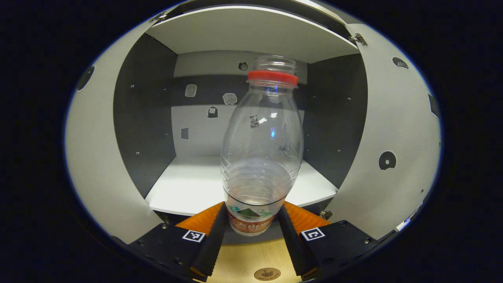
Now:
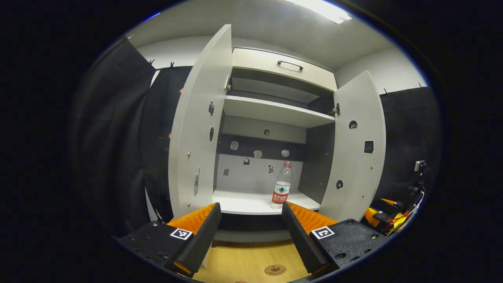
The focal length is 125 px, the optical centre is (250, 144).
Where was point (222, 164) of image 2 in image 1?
[177, 122]
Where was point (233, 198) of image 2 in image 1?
[190, 177]
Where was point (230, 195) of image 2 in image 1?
[189, 172]
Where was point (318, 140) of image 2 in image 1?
[329, 81]
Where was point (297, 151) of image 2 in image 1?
[295, 92]
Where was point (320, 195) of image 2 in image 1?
[338, 171]
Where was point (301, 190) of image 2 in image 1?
[305, 158]
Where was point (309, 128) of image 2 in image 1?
[311, 64]
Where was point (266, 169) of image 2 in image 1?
[246, 122]
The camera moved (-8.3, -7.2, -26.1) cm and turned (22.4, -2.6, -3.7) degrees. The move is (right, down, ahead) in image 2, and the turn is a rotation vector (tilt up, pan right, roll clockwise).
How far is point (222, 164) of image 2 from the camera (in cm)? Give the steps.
Same point in image 1: (177, 122)
Lens distortion: too large to triangulate
Estimated depth ≈ 65.9 cm
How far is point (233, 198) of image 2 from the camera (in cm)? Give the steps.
Same point in image 1: (190, 177)
Lens distortion: too large to triangulate
Estimated depth ≈ 51.4 cm
